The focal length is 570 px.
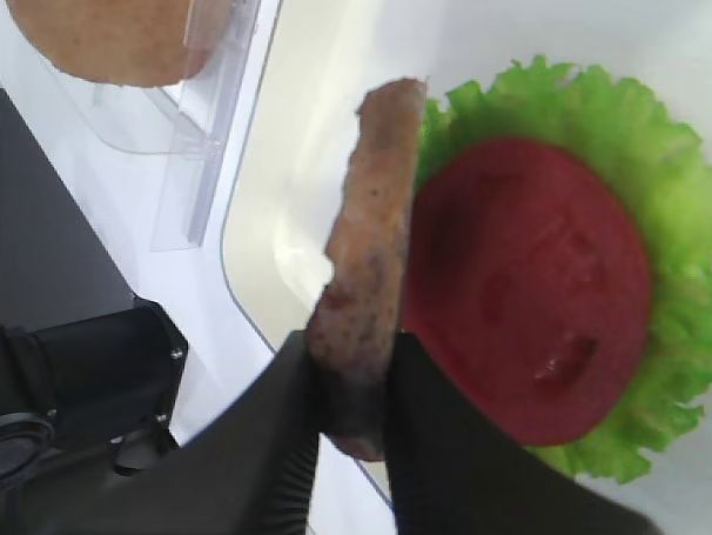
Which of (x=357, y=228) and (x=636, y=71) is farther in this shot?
(x=636, y=71)

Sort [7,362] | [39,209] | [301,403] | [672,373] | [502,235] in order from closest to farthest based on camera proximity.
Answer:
[301,403], [672,373], [502,235], [7,362], [39,209]

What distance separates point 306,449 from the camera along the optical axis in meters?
0.099

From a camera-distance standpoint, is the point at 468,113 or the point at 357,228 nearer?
the point at 357,228

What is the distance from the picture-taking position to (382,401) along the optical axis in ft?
0.361

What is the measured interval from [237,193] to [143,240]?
7.02 inches

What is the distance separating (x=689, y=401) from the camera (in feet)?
0.441

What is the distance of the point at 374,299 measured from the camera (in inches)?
4.17

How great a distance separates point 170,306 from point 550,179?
0.313m

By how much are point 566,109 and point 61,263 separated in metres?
0.558

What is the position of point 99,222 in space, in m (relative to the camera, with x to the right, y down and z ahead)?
(-0.213, -0.037, 0.480)

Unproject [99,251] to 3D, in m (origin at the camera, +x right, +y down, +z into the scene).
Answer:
(-0.218, -0.014, 0.493)

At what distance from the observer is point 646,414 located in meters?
0.140

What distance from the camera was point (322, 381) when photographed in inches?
4.30

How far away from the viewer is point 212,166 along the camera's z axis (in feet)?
1.074

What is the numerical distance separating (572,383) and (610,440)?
1.7cm

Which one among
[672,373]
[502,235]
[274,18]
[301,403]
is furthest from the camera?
[274,18]

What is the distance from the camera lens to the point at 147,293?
42.8 cm

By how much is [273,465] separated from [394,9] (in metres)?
0.183

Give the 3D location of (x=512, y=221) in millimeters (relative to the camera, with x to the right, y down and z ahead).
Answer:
(43, -13, 156)

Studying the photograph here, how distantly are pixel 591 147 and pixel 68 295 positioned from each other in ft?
1.821

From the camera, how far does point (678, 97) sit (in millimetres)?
143

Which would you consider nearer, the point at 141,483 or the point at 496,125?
the point at 141,483
